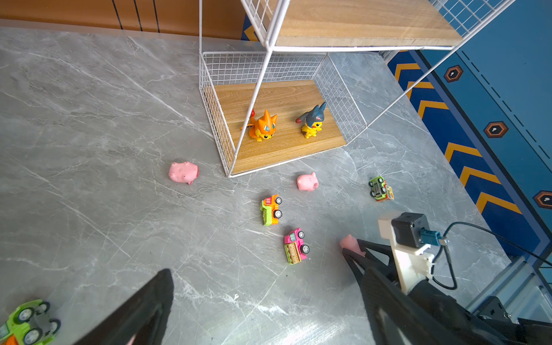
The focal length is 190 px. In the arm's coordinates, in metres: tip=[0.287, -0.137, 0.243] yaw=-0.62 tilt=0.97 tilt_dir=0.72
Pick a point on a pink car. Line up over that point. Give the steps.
Pink car: pixel (297, 249)
Going straight down, the gripper lands at: (219, 276)
Offset right in the image ≈ 0.120 m
Offset up in the image ≈ 0.034 m
Image right, in the arm's axes = (cos(yaw), sin(yaw)) = (cos(-0.62), sin(-0.62)) = (0.814, -0.581)
Image up, in the arm's axes = (-sin(yaw), cos(yaw)) = (0.581, 0.814)
Move = offset right · image right + offset up · image up = 0.120 · (0.814, -0.581) + 0.034 · (0.581, 0.814) = (0.117, -0.042) m
Goal = tip + move = (0.287, -0.137) + (0.117, -0.042) = (0.404, -0.179) m
Distance to move = √(0.117² + (-0.042)²) = 0.124 m
Lined up to begin with (within 0.02 m)? 0.124 ≥ 0.02, so no
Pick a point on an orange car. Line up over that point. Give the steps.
Orange car: pixel (269, 205)
Going straight down, the gripper lands at: (219, 276)
Offset right in the image ≈ 0.071 m
Offset up in the image ≈ 0.100 m
Image right, in the arm's axes = (cos(yaw), sin(yaw)) = (cos(-0.62), sin(-0.62)) = (0.814, -0.581)
Image up, in the arm's axes = (-sin(yaw), cos(yaw)) = (0.581, 0.814)
Move = offset right · image right + offset up · image up = 0.071 · (0.814, -0.581) + 0.100 · (0.581, 0.814) = (0.116, 0.040) m
Goal = tip + move = (0.287, -0.137) + (0.116, 0.040) = (0.403, -0.097) m
Distance to move = √(0.116² + 0.040²) = 0.123 m
Lined up to begin with (within 0.02 m)? 0.123 ≥ 0.02, so no
